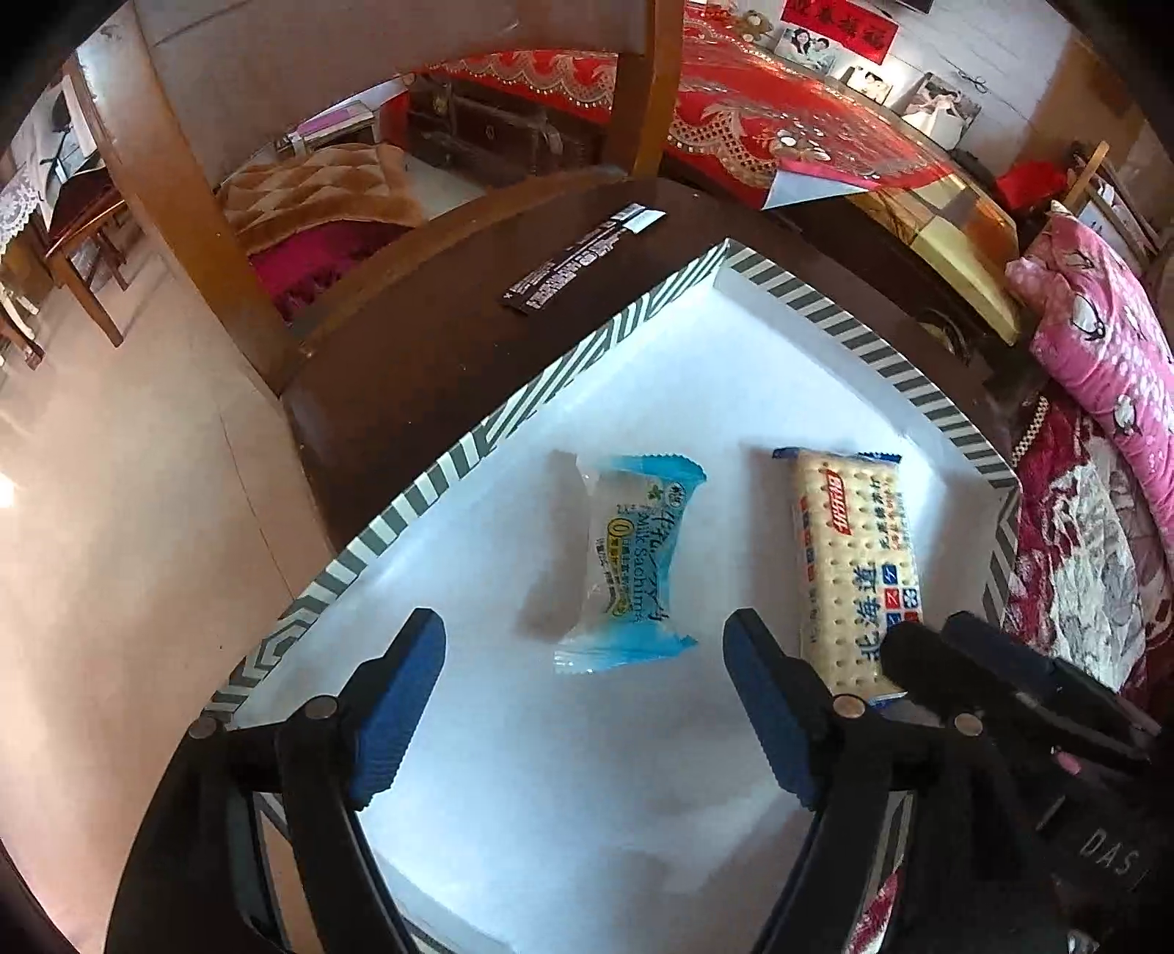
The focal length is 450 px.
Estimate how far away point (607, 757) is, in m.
0.139
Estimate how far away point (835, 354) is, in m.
0.213
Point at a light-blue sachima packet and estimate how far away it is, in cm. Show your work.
Location: (637, 494)
Opposite edges: (624, 664), (636, 455)
Apparent size = sqrt((636 - 624)**2 + (664 - 455)**2) = 209 px
Actual size ~ 7.4 cm
Distance from the camera = focal length * actual size / apparent size = 450 * 7.4 / 209 = 15.9 cm
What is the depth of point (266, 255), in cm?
42.6
